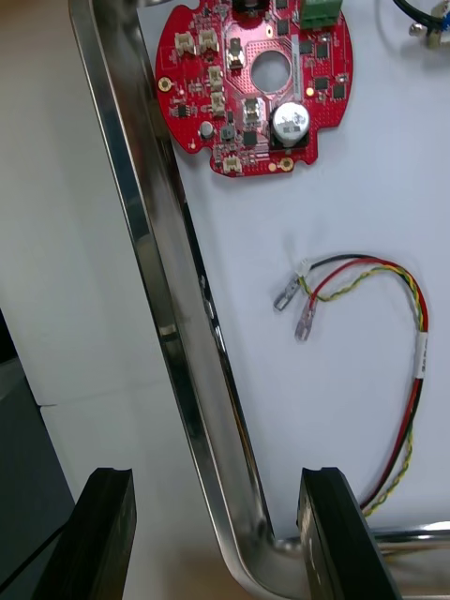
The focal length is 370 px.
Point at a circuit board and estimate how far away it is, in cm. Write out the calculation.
Location: (234, 104)
Edge pixels: (157, 88), (351, 88)
Span in pixels = 351 - 157 = 194 px
True span ≈ 9.0 cm
Distance from the camera = focal length × true span / span in pixels = 370 × 9.0 / 194 = 17.2 cm
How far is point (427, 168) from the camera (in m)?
0.167
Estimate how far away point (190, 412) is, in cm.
18.1
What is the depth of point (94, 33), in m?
0.153
